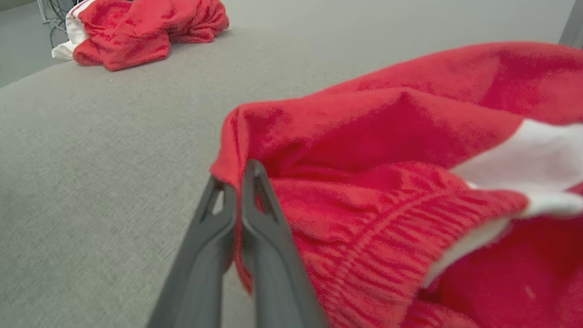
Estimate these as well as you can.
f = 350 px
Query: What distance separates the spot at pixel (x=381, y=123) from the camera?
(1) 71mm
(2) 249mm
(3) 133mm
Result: 3
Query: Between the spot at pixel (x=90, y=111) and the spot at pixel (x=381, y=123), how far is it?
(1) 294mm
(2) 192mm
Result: 1
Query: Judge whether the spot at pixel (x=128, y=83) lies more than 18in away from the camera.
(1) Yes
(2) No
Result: 2
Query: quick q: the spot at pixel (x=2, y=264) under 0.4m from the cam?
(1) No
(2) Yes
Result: 2
